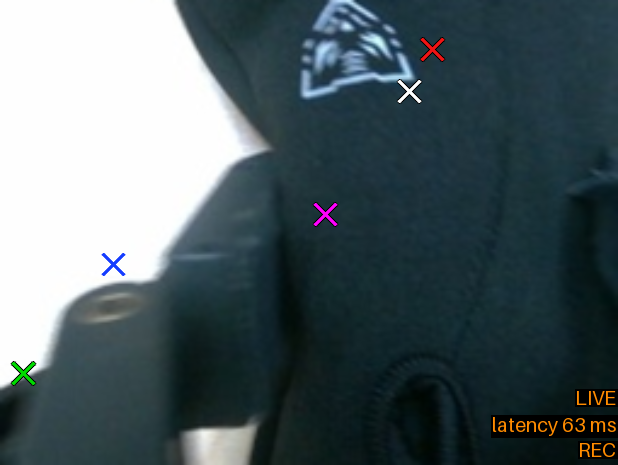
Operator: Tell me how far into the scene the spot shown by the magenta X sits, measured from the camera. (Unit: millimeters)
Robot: approx. 91 mm
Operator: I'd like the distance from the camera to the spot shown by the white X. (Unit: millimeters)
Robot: approx. 93 mm
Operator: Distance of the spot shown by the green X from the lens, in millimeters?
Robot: approx. 105 mm
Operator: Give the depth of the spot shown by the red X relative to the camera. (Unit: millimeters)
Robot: approx. 94 mm
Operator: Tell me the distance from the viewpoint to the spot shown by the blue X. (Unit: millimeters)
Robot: approx. 111 mm
